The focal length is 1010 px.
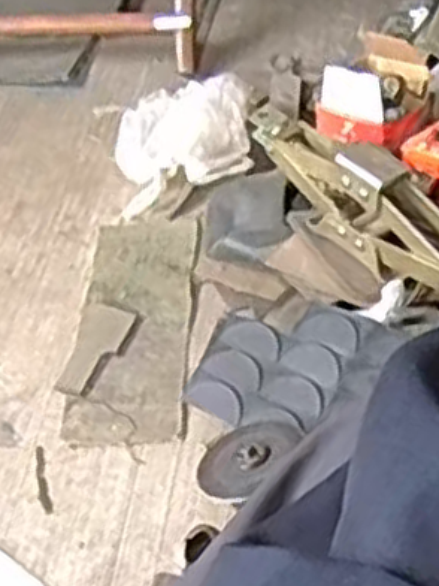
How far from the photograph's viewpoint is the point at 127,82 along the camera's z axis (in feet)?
4.429

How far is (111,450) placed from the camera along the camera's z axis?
931mm

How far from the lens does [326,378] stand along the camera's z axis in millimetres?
902

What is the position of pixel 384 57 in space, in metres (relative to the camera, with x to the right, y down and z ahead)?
(0.198, -0.277, 1.235)

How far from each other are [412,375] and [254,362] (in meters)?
0.660

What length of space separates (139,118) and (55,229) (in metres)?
0.174

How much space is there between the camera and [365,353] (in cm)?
90.7

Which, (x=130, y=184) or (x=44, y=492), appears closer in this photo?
(x=44, y=492)

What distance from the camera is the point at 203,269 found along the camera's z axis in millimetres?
1086

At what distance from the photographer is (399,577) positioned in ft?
0.738

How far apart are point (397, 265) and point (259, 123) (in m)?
0.214

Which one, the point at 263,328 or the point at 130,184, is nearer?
the point at 263,328

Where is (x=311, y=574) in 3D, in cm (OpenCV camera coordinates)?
(2.1, 6.5, 22.7)

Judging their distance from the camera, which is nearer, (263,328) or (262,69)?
(263,328)

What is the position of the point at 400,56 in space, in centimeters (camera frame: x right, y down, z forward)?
(21.7, -27.8, 123.0)

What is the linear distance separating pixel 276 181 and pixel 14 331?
1.077ft

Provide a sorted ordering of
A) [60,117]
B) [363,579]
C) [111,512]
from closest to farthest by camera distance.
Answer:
[363,579] → [111,512] → [60,117]

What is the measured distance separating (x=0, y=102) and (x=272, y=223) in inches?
17.45

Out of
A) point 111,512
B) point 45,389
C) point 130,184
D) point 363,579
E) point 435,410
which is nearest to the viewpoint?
point 363,579

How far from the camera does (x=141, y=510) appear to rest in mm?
883

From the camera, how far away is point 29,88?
135.8 centimetres

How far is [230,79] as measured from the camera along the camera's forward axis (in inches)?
46.57

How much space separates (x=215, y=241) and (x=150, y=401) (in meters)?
0.210
